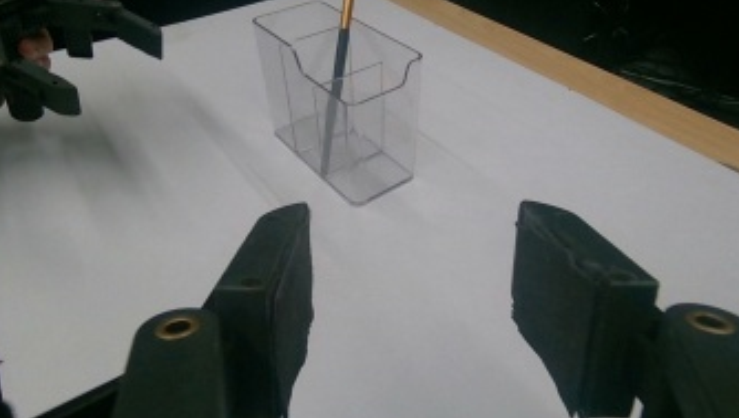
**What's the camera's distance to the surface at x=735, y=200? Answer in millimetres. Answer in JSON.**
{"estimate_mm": 358}

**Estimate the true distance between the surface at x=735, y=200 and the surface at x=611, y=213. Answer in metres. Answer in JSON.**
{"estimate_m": 0.100}

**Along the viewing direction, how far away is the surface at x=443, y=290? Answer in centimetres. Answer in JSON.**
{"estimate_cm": 30.2}

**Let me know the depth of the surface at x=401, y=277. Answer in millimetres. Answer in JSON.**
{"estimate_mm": 311}

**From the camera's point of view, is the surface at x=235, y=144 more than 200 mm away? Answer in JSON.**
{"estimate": true}

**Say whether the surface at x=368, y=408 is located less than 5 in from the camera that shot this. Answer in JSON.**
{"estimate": false}

